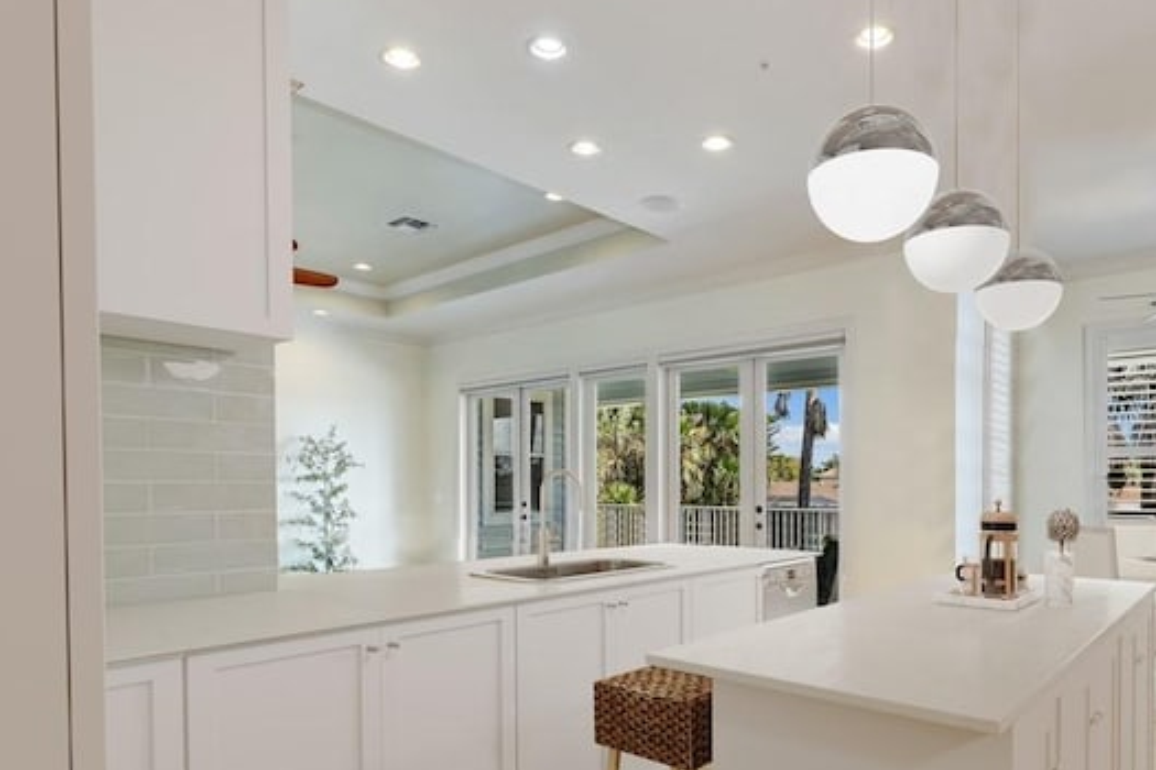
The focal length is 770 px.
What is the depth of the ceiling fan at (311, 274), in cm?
326.0
